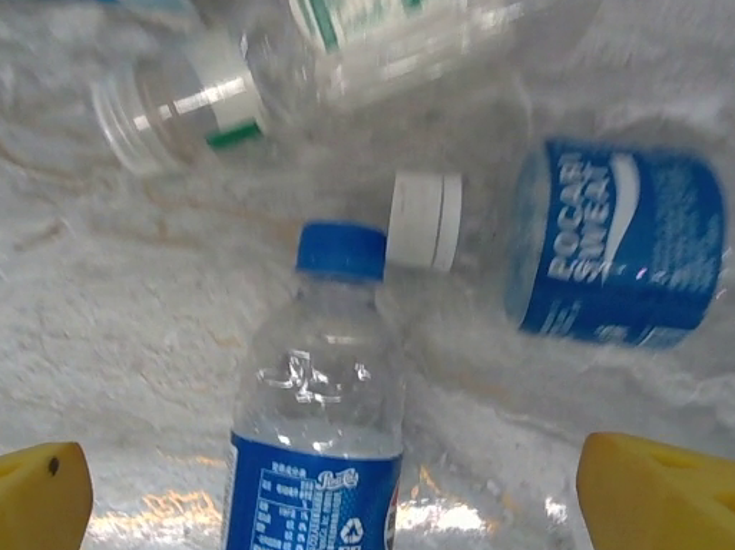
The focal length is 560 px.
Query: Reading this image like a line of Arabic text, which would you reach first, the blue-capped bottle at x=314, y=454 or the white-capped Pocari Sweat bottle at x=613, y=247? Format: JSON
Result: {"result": "the white-capped Pocari Sweat bottle"}
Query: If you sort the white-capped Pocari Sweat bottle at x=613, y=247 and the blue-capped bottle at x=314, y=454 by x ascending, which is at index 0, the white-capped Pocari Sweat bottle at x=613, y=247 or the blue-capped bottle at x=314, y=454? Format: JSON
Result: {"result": "the blue-capped bottle"}
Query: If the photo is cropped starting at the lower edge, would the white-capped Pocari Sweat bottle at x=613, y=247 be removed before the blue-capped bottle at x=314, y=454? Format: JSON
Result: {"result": "no"}
